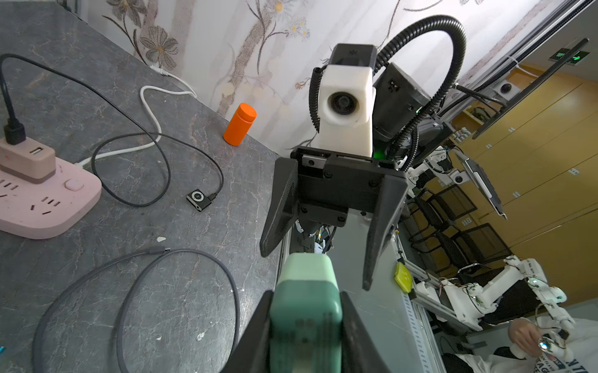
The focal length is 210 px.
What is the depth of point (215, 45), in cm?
63.4
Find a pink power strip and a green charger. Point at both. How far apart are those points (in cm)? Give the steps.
Pink power strip: at (61, 205), depth: about 27.4 cm
Green charger: at (306, 310), depth: about 7.7 cm
Offset in the image plane: about 32.1 cm
Depth offset = 27.4 - 7.7 = 19.7 cm
Total distance = sqrt(offset in the image plane^2 + depth offset^2) = sqrt(32.1^2 + 19.7^2) = 37.7 cm
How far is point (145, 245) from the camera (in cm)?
33.4
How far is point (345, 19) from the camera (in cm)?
59.5
